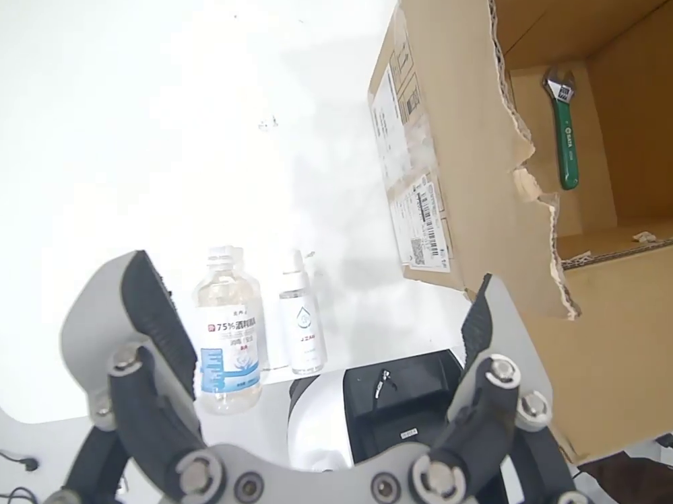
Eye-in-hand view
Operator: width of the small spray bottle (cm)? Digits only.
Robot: 4.1
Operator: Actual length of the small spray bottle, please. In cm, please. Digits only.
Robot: 14.6
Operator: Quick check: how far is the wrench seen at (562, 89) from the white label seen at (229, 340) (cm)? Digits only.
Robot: 49.8
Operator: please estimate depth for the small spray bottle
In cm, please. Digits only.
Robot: 36.0
